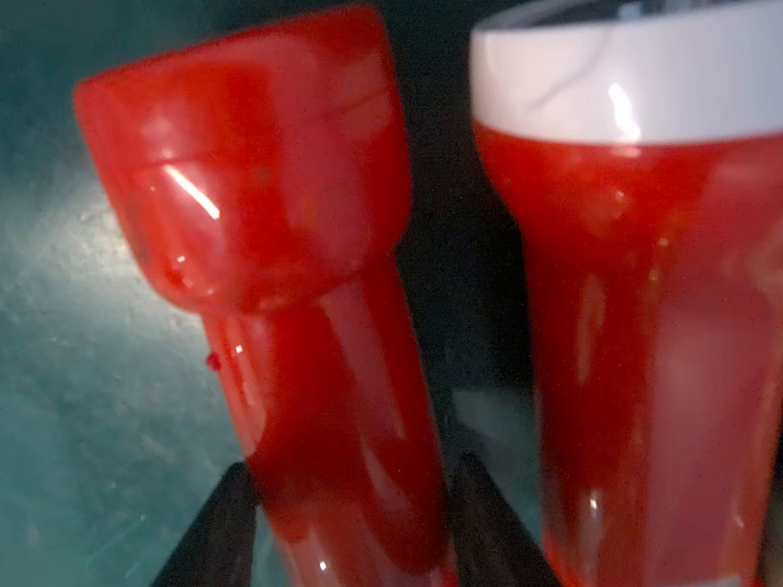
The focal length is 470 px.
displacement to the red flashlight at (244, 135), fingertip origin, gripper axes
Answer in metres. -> left by 0.017 metres / up by 0.071 metres / back by 0.001 metres
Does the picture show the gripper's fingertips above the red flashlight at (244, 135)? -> no
